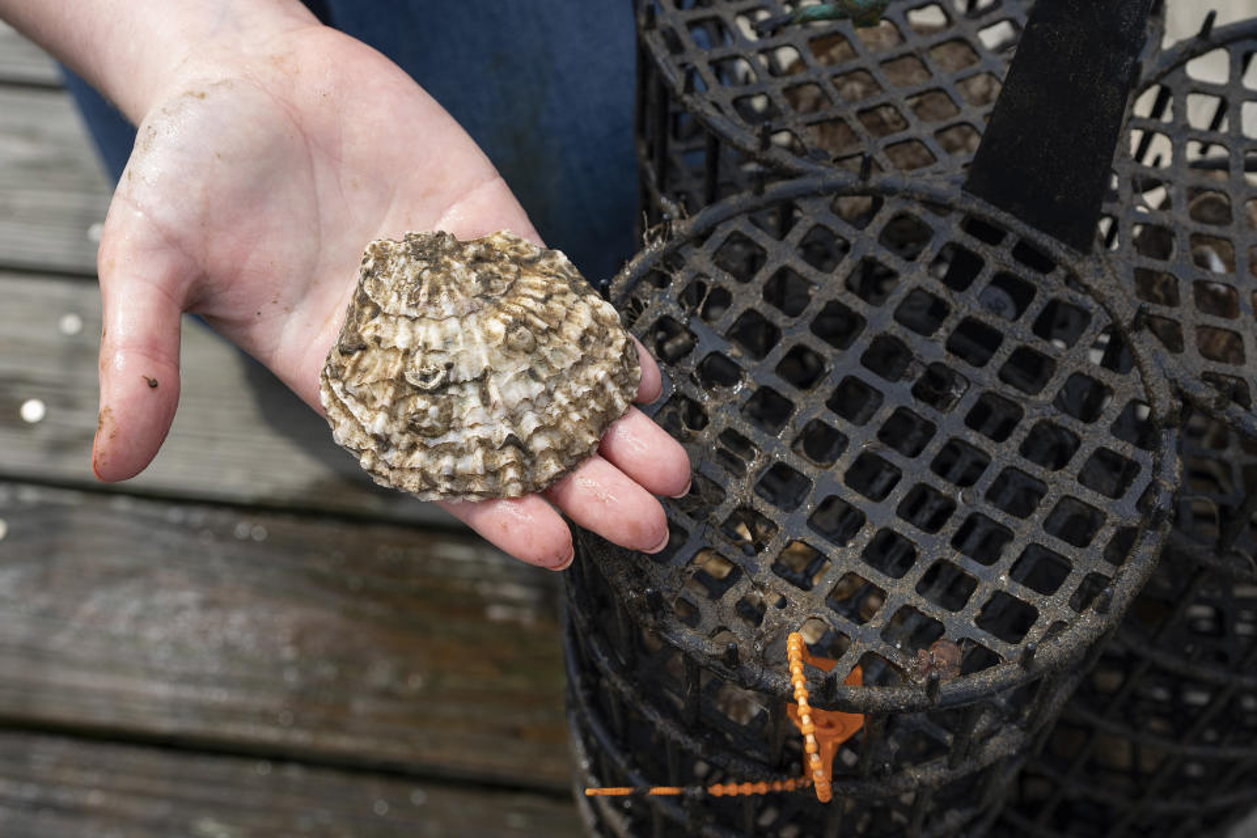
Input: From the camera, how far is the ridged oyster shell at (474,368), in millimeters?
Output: From where the picture was taken, the ridged oyster shell at (474,368) is about 391 mm away.
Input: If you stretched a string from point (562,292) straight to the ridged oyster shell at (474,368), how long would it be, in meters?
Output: The distance from point (562,292) to the ridged oyster shell at (474,368) is 0.031 m.
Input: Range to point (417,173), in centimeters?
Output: Looking through the camera, point (417,173) is about 44.5 cm away.
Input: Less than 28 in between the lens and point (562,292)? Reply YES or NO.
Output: YES.
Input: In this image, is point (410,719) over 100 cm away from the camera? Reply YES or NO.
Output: NO.
